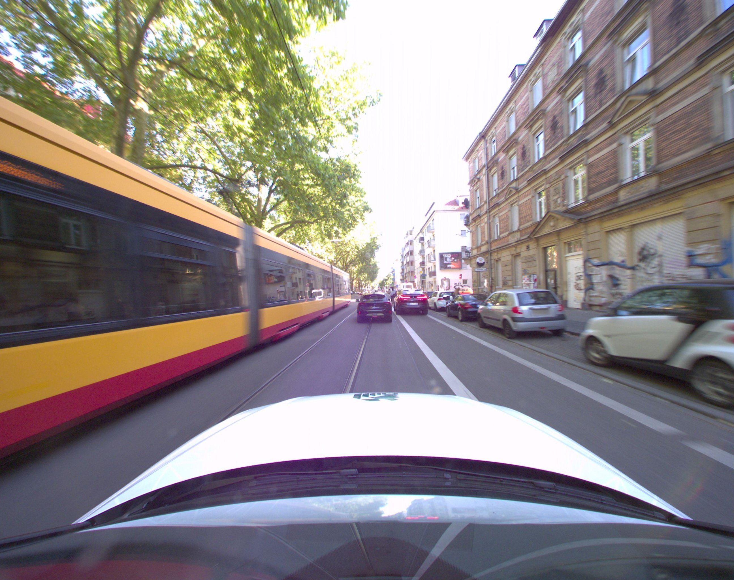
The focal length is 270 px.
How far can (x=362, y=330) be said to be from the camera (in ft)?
35.3

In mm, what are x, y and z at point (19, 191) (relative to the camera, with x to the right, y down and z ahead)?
(-3060, -827, 2381)

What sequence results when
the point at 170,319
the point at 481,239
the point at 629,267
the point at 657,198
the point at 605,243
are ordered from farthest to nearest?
the point at 481,239
the point at 605,243
the point at 629,267
the point at 657,198
the point at 170,319

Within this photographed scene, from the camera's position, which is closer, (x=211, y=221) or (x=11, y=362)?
(x=11, y=362)

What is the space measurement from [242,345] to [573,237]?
16325 mm

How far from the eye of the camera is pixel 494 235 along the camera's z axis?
24.0 metres

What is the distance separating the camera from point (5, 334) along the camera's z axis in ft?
7.31

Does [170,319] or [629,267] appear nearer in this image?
[170,319]

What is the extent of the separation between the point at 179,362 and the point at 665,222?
1534 cm

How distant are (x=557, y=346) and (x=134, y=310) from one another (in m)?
8.65

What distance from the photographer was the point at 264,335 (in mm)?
7288

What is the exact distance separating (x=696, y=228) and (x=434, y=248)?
40525 mm

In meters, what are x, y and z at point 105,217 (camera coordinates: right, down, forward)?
(-3.00, -0.78, 3.08)

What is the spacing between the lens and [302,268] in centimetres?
1075

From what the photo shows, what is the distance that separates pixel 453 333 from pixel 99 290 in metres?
8.96

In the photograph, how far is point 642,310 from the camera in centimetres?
448

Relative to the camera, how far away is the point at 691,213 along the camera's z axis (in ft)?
29.5

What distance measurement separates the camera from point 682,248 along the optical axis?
31.4 ft

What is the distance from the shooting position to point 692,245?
8.95m

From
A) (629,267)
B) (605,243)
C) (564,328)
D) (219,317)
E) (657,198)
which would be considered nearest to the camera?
(219,317)

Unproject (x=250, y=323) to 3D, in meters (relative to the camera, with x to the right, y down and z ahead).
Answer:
(-2.79, 0.80, 6.30)

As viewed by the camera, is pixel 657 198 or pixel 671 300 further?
pixel 657 198

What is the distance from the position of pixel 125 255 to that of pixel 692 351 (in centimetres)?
984
